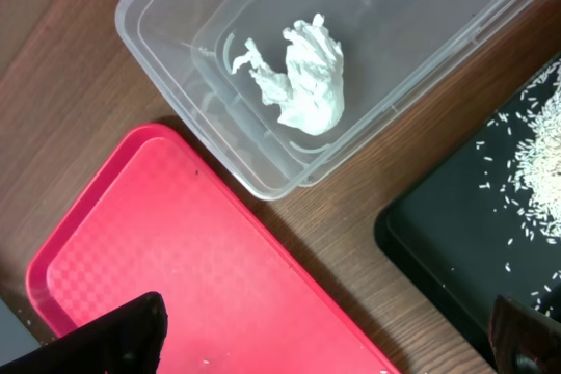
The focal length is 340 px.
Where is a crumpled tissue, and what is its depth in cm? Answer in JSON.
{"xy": [299, 72], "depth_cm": 28.6}
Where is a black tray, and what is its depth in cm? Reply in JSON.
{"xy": [466, 239], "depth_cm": 30.7}
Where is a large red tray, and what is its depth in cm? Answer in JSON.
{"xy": [185, 259], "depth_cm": 37.1}
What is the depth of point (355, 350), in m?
0.339
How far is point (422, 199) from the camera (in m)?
0.312
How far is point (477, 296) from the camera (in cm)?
31.1
